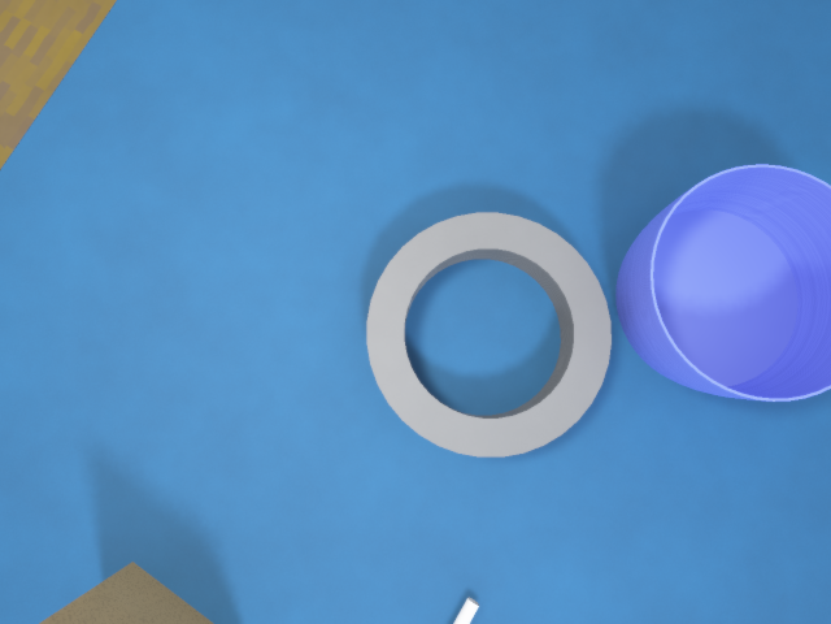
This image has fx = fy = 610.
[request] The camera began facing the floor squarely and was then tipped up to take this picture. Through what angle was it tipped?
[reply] 6 deg
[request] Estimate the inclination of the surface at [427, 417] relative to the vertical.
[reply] 90 deg
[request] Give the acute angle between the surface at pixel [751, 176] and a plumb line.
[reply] 1 deg
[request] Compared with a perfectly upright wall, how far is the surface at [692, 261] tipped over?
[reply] 90 deg
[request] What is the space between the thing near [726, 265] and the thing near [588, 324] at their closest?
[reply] 9 millimetres
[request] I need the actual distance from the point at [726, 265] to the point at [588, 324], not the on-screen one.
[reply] 83 millimetres
